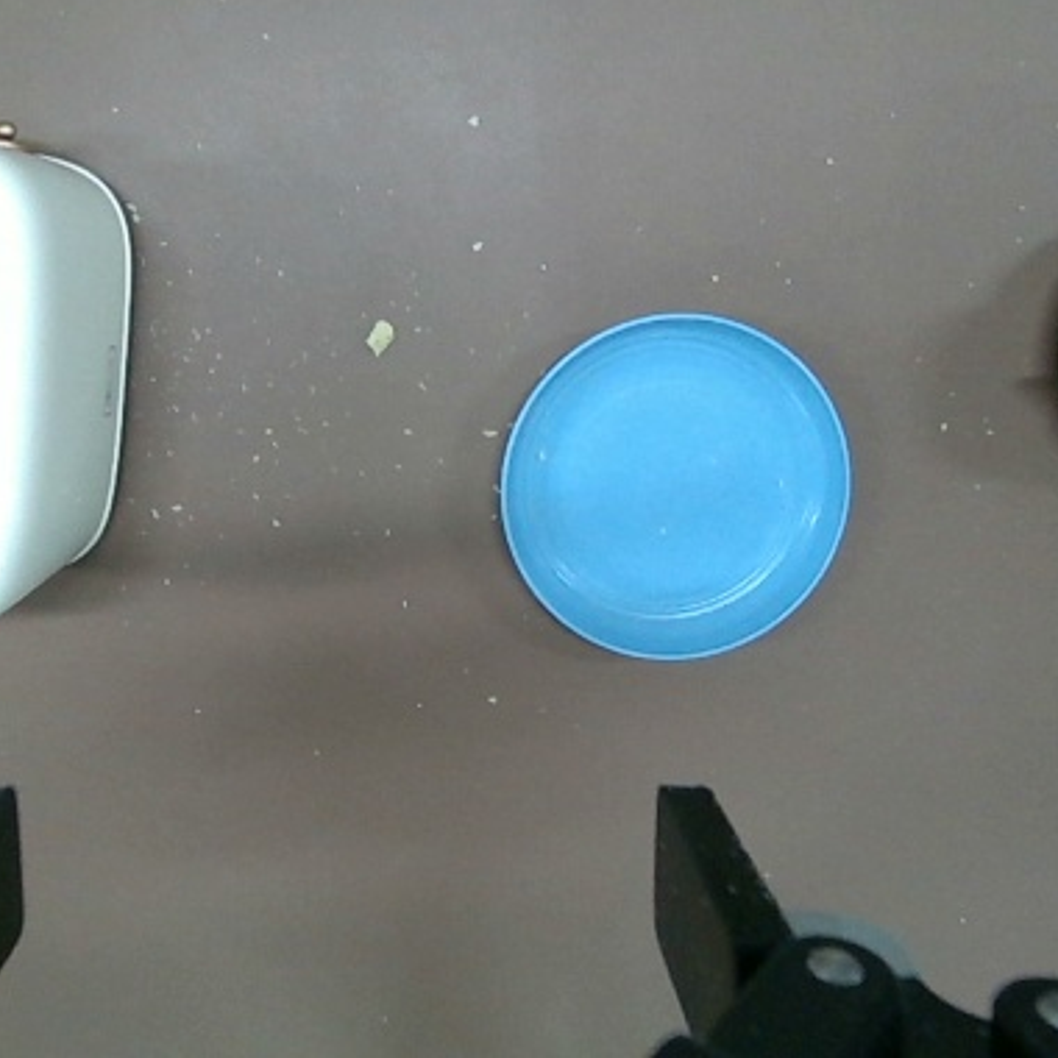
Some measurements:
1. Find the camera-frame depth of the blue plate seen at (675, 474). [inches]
24.5 in
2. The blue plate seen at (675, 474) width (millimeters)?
194 mm
